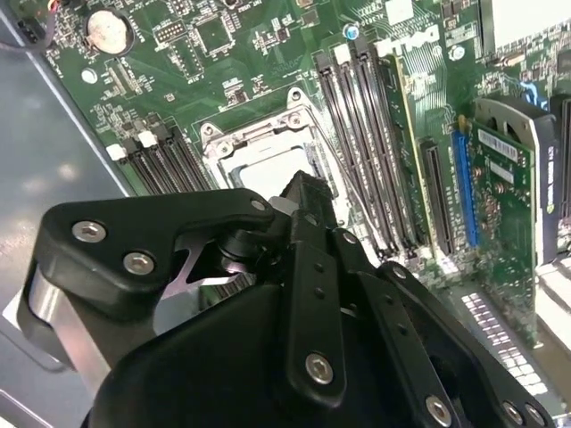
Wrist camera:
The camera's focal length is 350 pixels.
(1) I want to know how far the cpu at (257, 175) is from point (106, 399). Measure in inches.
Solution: 7.0
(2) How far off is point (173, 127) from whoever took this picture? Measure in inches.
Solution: 8.3
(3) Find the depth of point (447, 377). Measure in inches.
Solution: 3.8
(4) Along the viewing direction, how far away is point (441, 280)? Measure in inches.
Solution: 11.3
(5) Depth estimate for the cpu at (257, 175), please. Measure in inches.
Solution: 8.8
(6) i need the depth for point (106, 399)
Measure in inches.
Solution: 2.1
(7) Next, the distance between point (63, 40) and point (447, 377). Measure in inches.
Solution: 9.1
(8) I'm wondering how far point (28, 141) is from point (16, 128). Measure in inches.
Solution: 0.3
